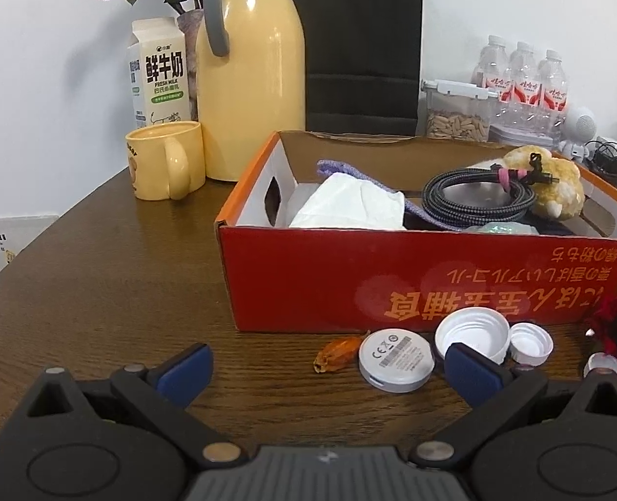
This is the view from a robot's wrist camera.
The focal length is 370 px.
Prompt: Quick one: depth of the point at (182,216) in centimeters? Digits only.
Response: 36.1

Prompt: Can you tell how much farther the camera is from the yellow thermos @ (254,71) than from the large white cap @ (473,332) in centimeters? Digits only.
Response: 19.8

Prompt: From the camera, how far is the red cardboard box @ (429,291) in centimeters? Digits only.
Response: 18.7

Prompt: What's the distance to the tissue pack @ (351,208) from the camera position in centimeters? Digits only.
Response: 24.3

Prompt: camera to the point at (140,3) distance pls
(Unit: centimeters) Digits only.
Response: 53.1

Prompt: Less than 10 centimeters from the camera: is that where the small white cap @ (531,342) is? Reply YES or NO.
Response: NO.

